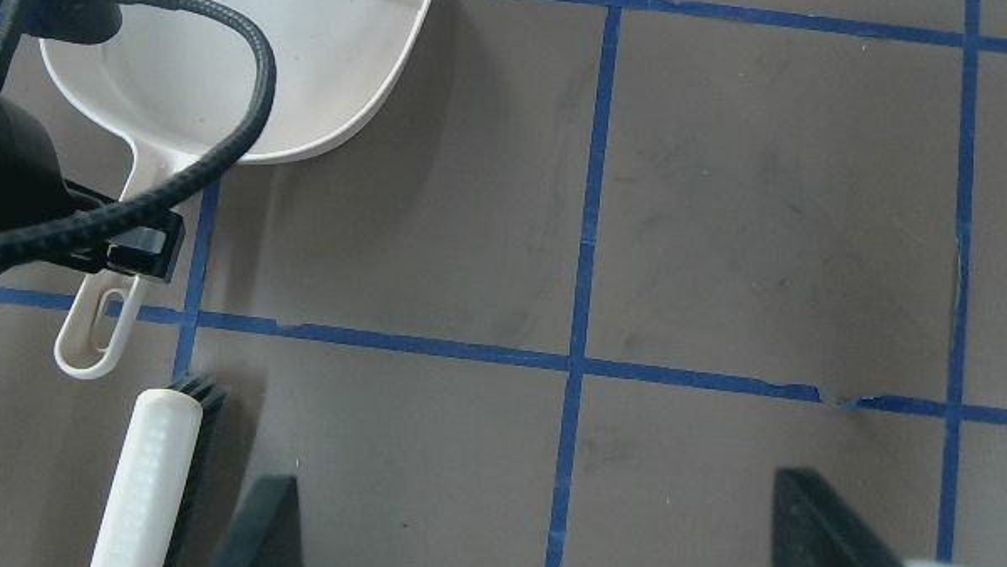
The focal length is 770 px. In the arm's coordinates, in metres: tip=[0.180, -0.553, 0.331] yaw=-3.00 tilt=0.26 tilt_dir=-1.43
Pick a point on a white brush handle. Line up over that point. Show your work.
White brush handle: at (163, 430)
Where the gripper would land: (498, 391)
Error right in the picture ≈ -0.187 m
Error up in the picture ≈ -0.015 m
Picture right, in the arm's axes = (cos(yaw), sin(yaw)) = (cos(-3.00), sin(-3.00)) = (-0.990, -0.141)
Picture up, in the arm's axes = (-sin(yaw), cos(yaw)) = (0.141, -0.990)
Move = error right · picture right + error up · picture up = -0.187 · (-0.990, -0.141) + (-0.015) · (0.141, -0.990) = (0.183, 0.041) m
New position = tip + move = (0.180, -0.553) + (0.183, 0.041) = (0.363, -0.512) m
Length of the move = √(0.183² + 0.041²) = 0.188 m
Lined up already (within 0.02 m)? 0.188 ≥ 0.02, so no
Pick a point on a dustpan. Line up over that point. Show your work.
Dustpan: at (339, 10)
Where the gripper would land: (498, 391)
Error right in the picture ≈ -0.099 m
Error up in the picture ≈ 0.243 m
Picture right, in the arm's axes = (cos(yaw), sin(yaw)) = (cos(-3.00), sin(-3.00)) = (-0.990, -0.141)
Picture up, in the arm's axes = (-sin(yaw), cos(yaw)) = (0.141, -0.990)
Move = error right · picture right + error up · picture up = -0.099 · (-0.990, -0.141) + 0.243 · (0.141, -0.990) = (0.132, -0.227) m
New position = tip + move = (0.180, -0.553) + (0.132, -0.227) = (0.312, -0.780) m
Length of the move = √(0.132² + (-0.227)²) = 0.263 m
Lined up already (within 0.02 m)? 0.263 ≥ 0.02, so no
